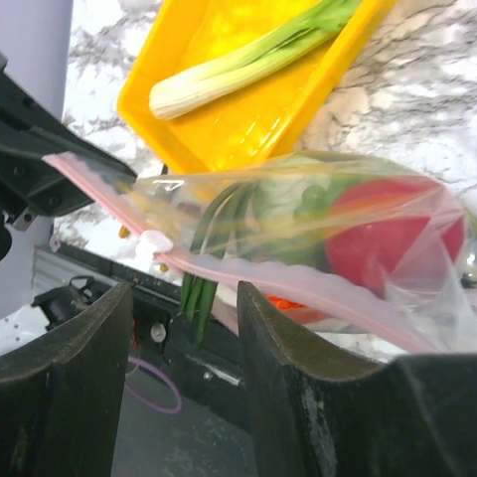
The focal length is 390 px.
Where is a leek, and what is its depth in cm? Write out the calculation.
Location: (215, 79)
Edge pixels: (249, 44), (266, 76)
Span in pixels = sqrt((266 - 249)^2 + (76 - 44)^2) = 36 px
Physical span ≈ 4.1 cm
Depth = focal length * physical span / span in pixels = 390 * 4.1 / 36 = 44.4 cm
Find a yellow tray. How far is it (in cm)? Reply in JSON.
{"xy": [252, 124], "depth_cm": 48.0}
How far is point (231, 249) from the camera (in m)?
0.195
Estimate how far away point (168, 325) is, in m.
0.581
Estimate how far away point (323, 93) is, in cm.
40.0
